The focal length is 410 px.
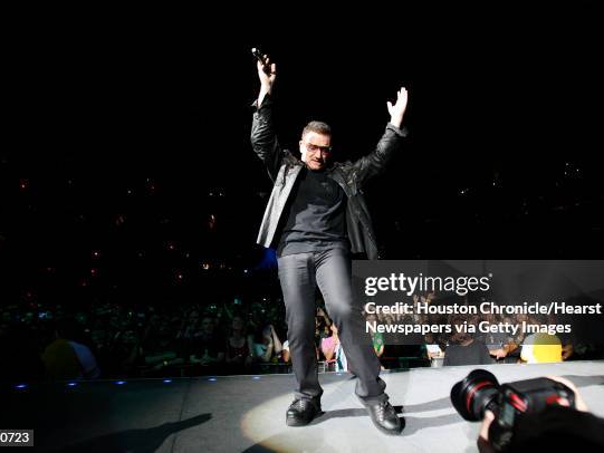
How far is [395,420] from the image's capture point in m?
2.03

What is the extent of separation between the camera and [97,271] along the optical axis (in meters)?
21.5

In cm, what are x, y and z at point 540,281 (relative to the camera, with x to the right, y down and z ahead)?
(610, 141, 1067)

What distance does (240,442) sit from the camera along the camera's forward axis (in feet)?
6.38

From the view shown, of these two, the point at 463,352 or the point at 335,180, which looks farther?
the point at 463,352

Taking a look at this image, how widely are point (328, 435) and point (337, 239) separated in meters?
1.05

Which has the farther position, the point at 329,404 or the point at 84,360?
the point at 84,360

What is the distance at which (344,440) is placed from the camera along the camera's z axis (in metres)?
1.92

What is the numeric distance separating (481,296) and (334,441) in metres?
7.55

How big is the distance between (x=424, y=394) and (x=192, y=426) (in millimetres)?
1457

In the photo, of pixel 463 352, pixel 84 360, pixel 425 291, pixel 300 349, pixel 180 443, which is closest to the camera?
pixel 180 443

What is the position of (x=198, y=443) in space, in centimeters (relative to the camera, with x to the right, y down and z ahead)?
(-49, 102, 192)

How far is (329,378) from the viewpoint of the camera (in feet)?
10.5

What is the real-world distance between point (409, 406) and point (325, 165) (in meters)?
1.53

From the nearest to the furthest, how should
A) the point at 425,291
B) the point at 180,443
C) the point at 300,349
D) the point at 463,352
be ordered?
the point at 180,443 < the point at 300,349 < the point at 463,352 < the point at 425,291

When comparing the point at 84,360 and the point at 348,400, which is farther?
the point at 84,360

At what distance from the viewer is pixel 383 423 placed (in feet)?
6.65

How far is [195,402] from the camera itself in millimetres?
2581

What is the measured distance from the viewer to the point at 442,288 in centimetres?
752

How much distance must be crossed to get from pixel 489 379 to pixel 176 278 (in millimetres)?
24849

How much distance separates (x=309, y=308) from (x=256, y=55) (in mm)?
1462

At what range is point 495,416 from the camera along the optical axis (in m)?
1.17

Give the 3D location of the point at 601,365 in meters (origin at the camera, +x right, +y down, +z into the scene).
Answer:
(2.40, 1.12, 3.37)
